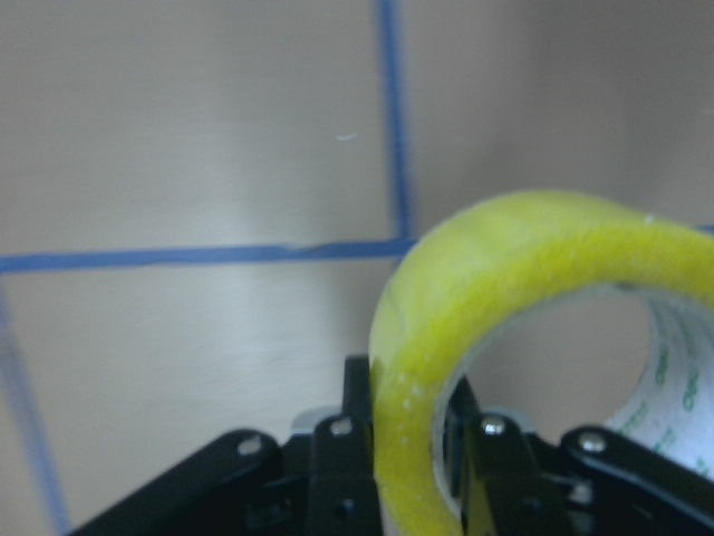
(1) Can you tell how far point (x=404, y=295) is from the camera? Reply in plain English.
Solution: Approximately 140 mm.
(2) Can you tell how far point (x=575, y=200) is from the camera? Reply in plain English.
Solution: Approximately 152 mm.
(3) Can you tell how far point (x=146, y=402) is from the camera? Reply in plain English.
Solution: Approximately 287 mm.
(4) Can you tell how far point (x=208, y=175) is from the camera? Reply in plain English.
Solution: Approximately 250 mm.
